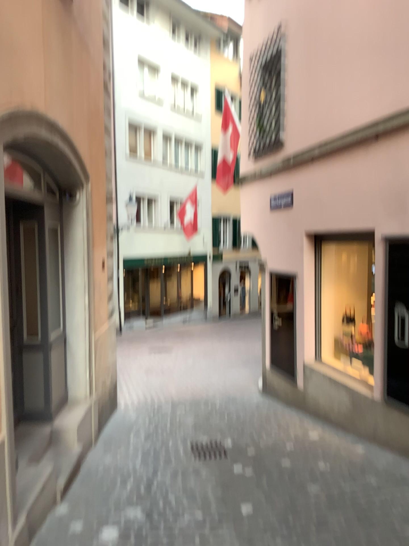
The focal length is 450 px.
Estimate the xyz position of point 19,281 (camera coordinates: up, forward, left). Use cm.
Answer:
(-10, 432, 177)

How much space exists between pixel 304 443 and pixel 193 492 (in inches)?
64.8

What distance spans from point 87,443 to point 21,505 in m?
1.69

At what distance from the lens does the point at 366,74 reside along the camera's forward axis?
177 inches

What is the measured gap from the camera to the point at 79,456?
435 centimetres

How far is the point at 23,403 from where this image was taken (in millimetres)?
4328

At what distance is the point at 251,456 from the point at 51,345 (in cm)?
232

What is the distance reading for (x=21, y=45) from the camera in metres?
2.92

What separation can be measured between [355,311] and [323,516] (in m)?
2.18

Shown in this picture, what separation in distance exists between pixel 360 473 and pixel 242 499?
118 cm

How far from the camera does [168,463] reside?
4527 mm

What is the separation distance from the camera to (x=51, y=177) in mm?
4352

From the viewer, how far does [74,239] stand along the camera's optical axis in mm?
4953

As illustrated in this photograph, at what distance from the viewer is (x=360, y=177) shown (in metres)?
4.69

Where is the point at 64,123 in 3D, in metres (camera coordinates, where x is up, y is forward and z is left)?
(1.32, 4.07, 1.27)

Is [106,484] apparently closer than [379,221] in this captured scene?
Yes

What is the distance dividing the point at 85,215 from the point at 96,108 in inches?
46.2

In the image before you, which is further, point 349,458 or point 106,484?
point 349,458

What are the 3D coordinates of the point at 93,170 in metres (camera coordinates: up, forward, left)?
(1.10, 4.94, 1.22)

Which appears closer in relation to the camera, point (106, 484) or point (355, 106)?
point (106, 484)

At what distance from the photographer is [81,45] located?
4.45 meters
